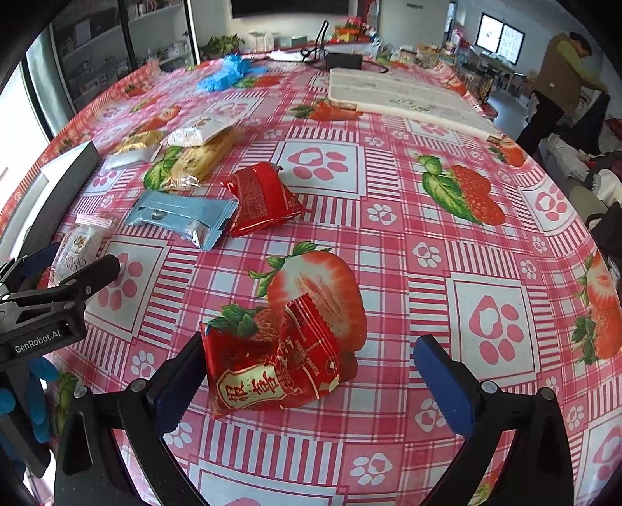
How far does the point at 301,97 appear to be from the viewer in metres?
0.254

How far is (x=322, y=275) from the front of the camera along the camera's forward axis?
0.431 ft

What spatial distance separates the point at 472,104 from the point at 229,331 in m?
0.510

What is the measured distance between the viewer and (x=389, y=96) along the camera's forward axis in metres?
0.247

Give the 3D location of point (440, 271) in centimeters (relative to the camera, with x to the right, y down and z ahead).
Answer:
(7.8, 0.3, 13.2)

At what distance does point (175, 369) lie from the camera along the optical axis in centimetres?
7.1

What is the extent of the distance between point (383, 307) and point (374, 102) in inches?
9.64

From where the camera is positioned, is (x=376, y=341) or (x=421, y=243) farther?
(x=421, y=243)

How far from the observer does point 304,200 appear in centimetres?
15.8

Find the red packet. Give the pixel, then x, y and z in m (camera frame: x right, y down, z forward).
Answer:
(272, 358), at (-0.016, 0.036, 0.087)

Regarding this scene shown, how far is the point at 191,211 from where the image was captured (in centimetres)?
13.5

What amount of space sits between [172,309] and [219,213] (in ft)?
0.214

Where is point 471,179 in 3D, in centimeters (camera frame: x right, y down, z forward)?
(14.9, -8.1, 17.9)

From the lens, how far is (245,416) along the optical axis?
9.4 centimetres

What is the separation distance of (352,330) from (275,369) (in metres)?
0.049

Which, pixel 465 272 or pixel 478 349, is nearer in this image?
pixel 478 349

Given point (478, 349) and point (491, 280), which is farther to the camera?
point (491, 280)

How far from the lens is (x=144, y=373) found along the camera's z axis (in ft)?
0.325
